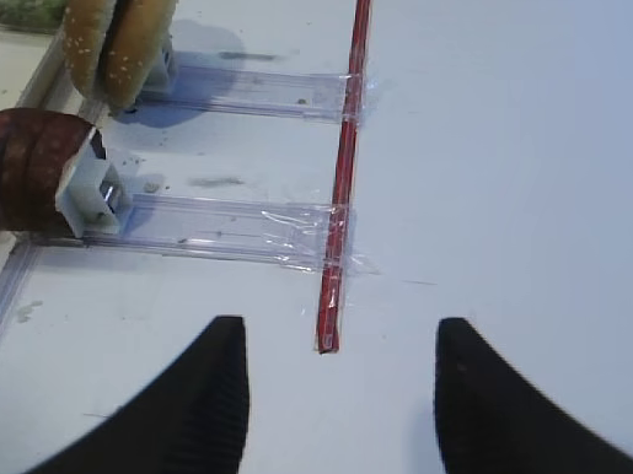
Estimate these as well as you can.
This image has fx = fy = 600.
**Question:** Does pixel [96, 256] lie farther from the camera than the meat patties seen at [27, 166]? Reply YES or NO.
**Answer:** YES

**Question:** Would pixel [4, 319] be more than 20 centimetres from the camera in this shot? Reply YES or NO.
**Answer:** YES

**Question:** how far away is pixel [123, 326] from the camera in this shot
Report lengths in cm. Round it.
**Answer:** roughly 29 centimetres

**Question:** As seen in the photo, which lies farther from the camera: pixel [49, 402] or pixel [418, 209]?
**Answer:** pixel [418, 209]

